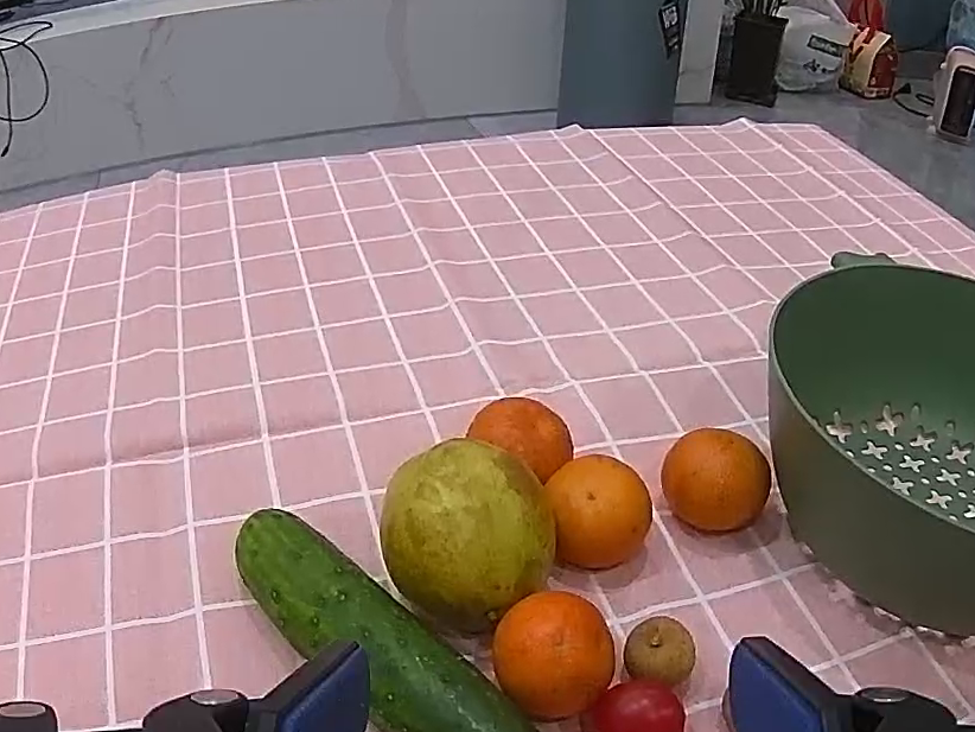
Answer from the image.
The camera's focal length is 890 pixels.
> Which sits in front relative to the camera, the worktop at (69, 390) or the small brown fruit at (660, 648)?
small brown fruit
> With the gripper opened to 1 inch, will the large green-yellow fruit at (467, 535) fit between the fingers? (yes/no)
No
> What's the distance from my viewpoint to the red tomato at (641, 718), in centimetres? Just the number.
27.8
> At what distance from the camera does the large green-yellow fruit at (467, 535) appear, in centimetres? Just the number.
29.5
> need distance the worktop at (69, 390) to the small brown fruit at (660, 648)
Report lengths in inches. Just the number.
13.0
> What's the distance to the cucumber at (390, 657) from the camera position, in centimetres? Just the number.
27.4
